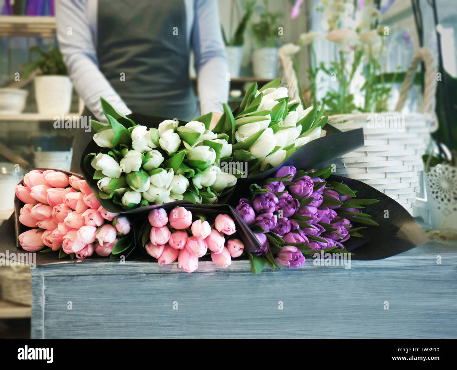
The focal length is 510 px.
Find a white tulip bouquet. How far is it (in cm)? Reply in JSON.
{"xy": [156, 161], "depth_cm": 105.7}
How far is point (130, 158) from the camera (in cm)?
104.3
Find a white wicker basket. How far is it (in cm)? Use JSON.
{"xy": [392, 140], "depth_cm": 134.8}
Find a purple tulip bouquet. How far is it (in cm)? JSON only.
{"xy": [300, 217], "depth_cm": 113.9}
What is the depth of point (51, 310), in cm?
111.6
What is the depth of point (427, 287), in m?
1.192
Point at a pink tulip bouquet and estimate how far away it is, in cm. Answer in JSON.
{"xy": [68, 217], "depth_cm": 107.9}
